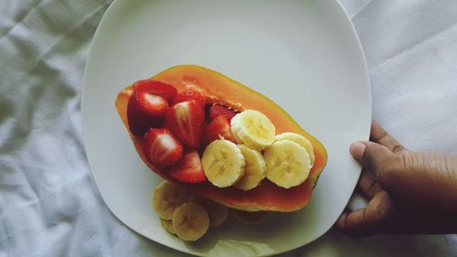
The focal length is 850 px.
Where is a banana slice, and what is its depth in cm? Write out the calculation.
Pixel: (223, 163)
Endpoints: (217, 140), (228, 186)
Span in pixels = √((228 − 217)² + (186 − 140)²) = 47 px
Actual span ≈ 3.4 cm
Distance = focal length × actual span ÷ span in pixels = 850 × 3.4 ÷ 47 = 61.5 cm
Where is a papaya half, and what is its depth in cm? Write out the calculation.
Pixel: (236, 101)
Endpoints: (154, 76), (309, 198)
Span in pixels = √((309 − 154)² + (198 − 76)²) = 197 px
Actual span ≈ 15.2 cm
Distance = focal length × actual span ÷ span in pixels = 850 × 15.2 ÷ 197 = 65.6 cm
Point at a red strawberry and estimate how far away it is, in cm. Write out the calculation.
Pixel: (186, 123)
Endpoints: (180, 102), (195, 147)
Span in pixels = √((195 − 180)² + (147 − 102)²) = 47 px
Actual span ≈ 3.5 cm
Distance = focal length × actual span ÷ span in pixels = 850 × 3.5 ÷ 47 = 63.3 cm
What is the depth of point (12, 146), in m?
0.717
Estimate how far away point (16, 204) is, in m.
0.709
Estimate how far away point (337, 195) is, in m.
0.663
